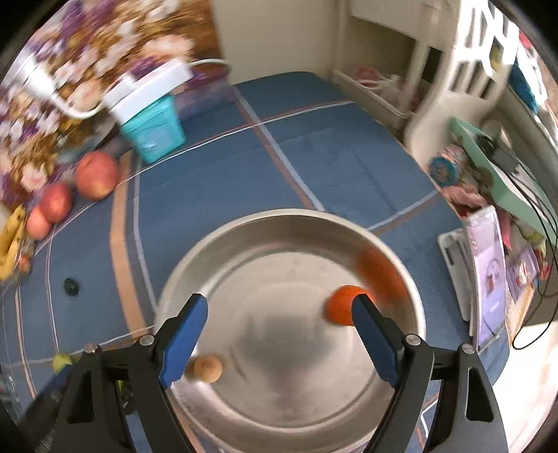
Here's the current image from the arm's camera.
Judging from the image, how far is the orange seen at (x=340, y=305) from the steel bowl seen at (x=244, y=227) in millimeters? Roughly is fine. 106
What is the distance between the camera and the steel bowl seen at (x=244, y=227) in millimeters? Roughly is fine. 191
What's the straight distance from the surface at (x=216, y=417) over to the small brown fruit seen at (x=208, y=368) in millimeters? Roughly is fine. 53
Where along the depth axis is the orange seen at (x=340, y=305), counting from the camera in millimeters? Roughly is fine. 161
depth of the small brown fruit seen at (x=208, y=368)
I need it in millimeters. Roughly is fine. 152
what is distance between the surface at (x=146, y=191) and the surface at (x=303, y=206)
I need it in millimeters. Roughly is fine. 209
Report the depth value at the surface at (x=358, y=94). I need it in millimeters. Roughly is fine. 357
